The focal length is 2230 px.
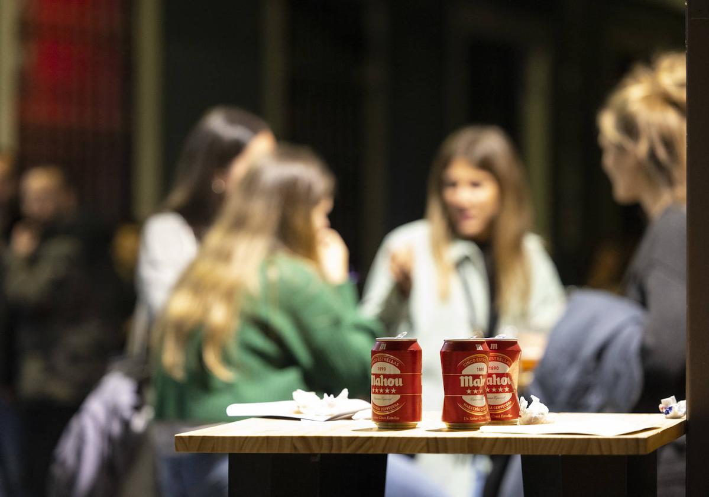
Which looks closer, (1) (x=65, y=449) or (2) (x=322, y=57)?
(1) (x=65, y=449)

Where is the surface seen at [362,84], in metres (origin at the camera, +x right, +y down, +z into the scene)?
(0.06, -1.37, 18.67)

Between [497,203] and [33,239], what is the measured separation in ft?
10.5

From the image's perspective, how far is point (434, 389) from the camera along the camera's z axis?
8578mm

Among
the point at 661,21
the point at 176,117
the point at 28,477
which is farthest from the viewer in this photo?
the point at 661,21

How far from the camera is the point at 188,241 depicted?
853 cm

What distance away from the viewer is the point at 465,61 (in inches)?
795

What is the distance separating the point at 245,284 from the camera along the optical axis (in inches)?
258

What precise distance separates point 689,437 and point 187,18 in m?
11.8

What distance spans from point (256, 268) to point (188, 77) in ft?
29.3

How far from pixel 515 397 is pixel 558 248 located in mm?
18453

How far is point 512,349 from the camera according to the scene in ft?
13.3

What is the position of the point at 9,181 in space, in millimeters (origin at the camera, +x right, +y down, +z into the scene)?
(-1747, -339, 11266)

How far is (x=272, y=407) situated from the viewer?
445 cm

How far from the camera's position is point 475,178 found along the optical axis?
29.3ft

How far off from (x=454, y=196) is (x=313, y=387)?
2.45 metres

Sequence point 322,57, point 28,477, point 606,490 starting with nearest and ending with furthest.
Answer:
point 606,490, point 28,477, point 322,57

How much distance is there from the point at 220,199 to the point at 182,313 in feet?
6.71

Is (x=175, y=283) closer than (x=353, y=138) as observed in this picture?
Yes

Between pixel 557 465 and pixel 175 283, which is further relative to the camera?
pixel 175 283

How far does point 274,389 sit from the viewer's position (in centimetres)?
644

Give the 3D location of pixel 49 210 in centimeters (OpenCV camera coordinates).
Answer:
(-159, -20, 1159)

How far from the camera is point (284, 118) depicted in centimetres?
1712
